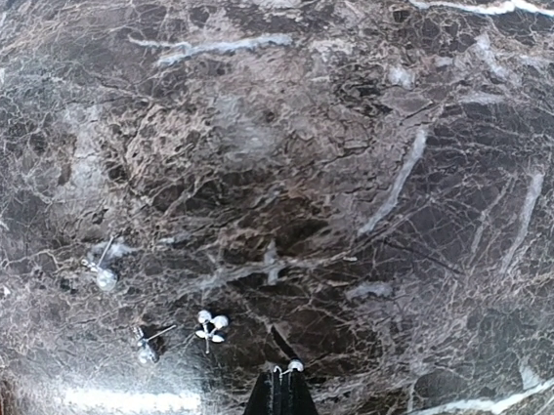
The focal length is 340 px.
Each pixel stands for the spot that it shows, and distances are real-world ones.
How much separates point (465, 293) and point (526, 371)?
0.05m

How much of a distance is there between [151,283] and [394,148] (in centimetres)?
9.0

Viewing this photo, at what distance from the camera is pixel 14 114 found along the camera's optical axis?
107 millimetres

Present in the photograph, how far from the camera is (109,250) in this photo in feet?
0.34

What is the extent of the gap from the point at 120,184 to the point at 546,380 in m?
0.19

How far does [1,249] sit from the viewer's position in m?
0.10

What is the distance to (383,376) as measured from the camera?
0.326 ft

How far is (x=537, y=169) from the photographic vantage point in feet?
0.33

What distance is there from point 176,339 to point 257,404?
0.04m

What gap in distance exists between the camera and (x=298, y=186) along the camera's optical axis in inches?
4.04

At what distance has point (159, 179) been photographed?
0.341 ft

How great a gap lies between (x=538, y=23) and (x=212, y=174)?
6.17 inches

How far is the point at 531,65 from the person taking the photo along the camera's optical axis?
10.3 centimetres

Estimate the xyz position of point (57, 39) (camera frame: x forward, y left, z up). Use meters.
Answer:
(0.108, 0.092, 0.071)

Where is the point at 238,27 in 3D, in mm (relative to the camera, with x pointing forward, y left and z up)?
(106, 13, 63)

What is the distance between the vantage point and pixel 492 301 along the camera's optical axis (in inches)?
3.91

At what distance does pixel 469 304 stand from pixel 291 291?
0.06m

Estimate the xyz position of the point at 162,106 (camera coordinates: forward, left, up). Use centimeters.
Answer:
(10.5, 3.8, 3.4)
